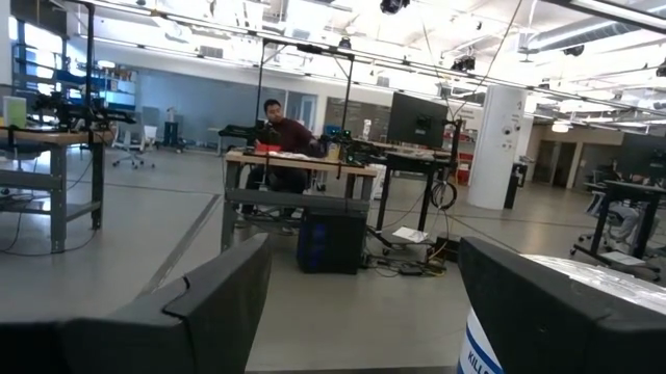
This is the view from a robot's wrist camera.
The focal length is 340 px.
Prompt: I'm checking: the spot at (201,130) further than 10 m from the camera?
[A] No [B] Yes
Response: [A]

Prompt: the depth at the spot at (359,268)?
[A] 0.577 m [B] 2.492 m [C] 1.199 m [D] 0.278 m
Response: [B]

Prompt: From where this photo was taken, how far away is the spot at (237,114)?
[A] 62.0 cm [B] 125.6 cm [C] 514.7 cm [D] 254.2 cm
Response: [C]

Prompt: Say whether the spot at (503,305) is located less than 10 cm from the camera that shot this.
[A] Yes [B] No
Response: [A]

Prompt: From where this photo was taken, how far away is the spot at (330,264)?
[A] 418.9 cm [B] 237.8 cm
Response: [B]

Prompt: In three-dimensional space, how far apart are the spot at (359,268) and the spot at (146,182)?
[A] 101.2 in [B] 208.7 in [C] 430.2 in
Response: [A]

